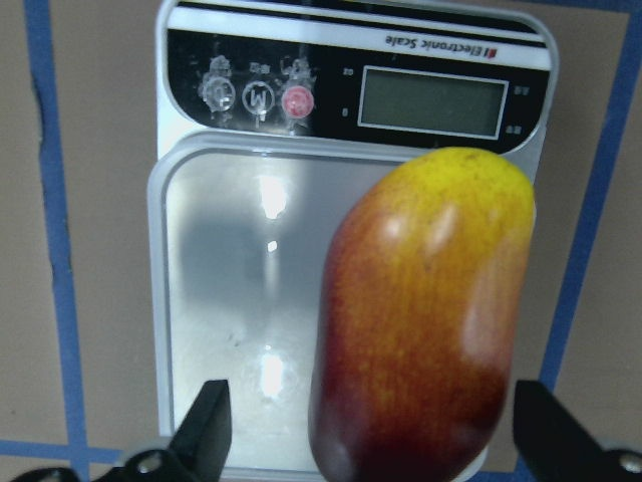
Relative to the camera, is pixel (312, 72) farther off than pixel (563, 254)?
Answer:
No.
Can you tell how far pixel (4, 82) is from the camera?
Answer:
18.4 centimetres.
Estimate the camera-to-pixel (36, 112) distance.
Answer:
18.8 centimetres.
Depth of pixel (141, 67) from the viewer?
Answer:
18.5 centimetres.
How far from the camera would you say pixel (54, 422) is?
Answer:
22.9 centimetres.
